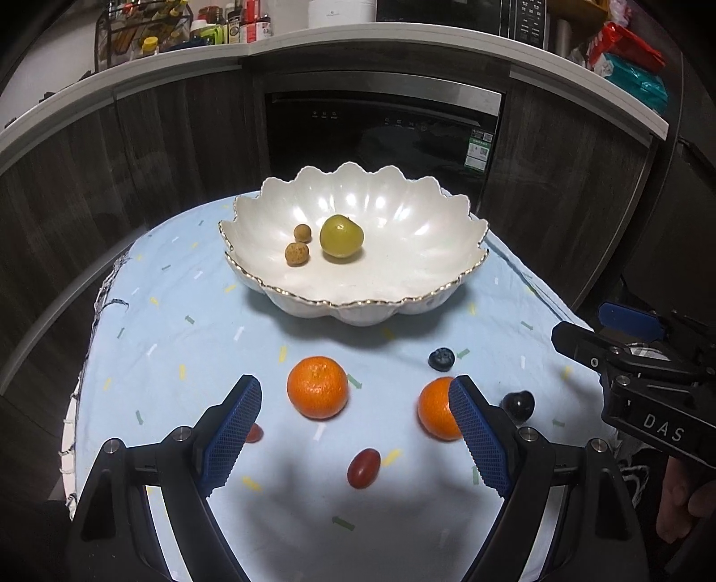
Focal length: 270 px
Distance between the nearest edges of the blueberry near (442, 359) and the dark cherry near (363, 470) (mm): 86
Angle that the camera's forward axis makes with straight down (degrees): 46
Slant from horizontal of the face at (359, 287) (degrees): 1
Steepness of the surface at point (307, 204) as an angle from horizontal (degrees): 46
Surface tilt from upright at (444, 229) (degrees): 39
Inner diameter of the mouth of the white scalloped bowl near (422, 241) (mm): 271
